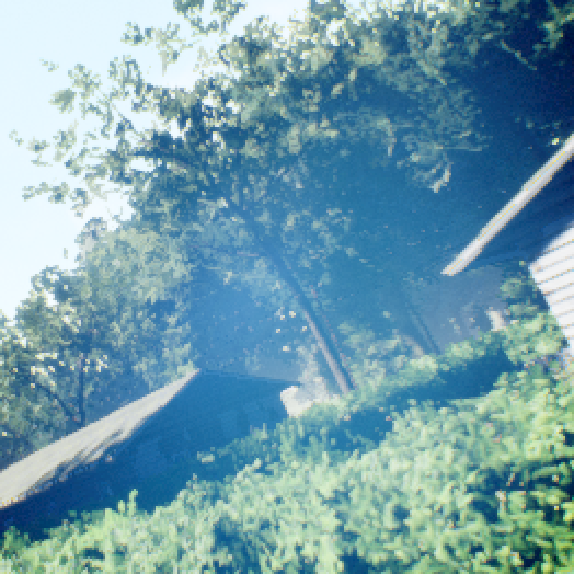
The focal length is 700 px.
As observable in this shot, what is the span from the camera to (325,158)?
3722cm

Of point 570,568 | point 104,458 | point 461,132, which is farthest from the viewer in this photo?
point 461,132

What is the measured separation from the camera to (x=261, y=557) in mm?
6585

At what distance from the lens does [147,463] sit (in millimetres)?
29453

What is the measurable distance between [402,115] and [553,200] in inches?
2280

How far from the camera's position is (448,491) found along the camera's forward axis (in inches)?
216

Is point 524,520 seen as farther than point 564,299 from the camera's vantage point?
No

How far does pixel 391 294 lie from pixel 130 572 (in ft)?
249

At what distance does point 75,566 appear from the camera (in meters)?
8.88

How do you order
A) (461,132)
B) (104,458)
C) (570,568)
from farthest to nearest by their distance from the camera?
(461,132) > (104,458) > (570,568)

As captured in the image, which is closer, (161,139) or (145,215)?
(161,139)

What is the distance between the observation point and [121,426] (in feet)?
105

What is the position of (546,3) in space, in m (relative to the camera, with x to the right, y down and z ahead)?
(20.98, -23.87, 62.67)

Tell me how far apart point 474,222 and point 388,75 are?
2236 cm

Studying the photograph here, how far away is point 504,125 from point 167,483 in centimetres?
5803

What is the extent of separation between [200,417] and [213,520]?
83.8ft

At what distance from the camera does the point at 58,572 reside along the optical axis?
28.8ft

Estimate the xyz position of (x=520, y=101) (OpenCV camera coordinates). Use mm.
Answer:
(21087, -17522, 70202)

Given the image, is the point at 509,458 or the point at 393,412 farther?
the point at 393,412

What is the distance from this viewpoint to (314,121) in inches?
2806

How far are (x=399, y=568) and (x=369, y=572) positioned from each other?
24 centimetres

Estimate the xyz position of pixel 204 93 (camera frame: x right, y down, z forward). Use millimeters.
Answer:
(-4250, -9598, 34124)

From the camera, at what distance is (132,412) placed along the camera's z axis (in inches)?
1323
